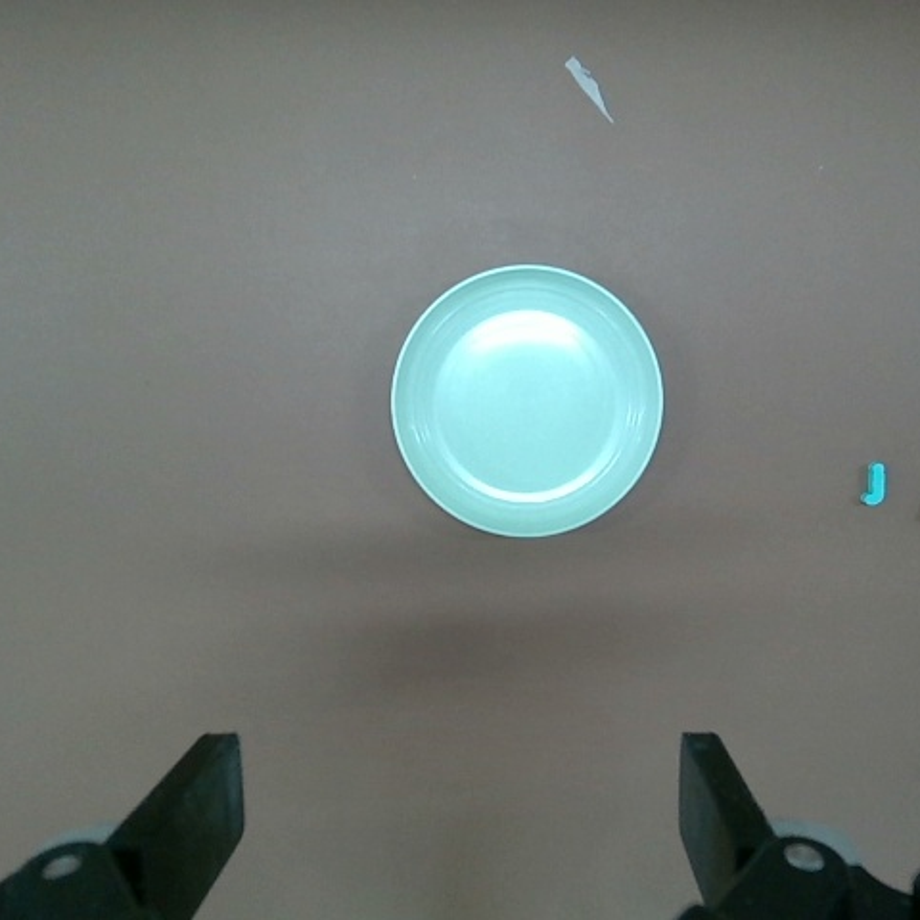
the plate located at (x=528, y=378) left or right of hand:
Right.
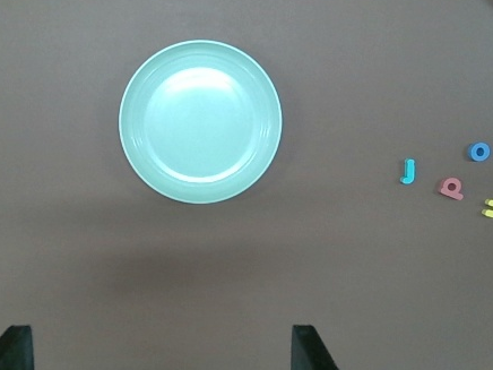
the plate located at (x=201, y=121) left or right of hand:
Right.
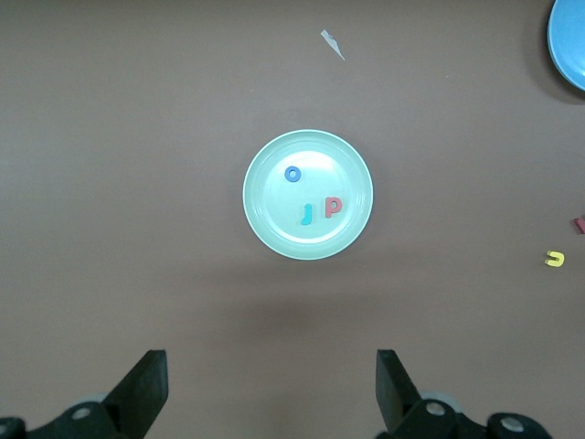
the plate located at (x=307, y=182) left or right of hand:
Right.
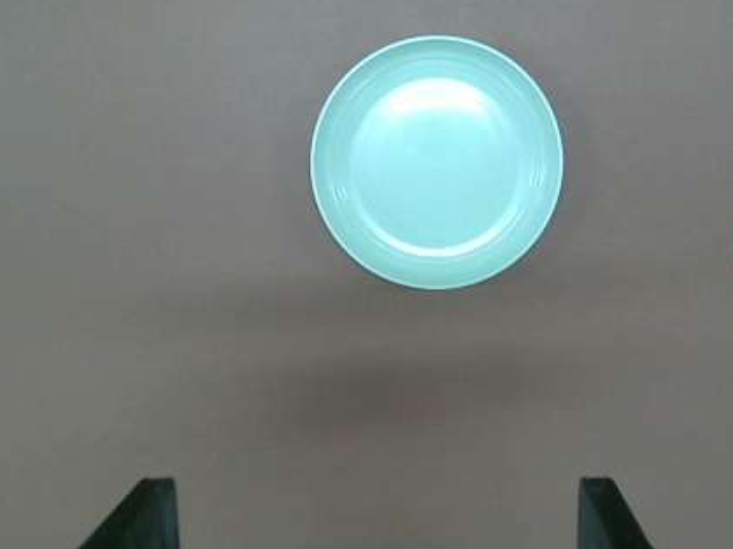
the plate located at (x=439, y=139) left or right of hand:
Right.
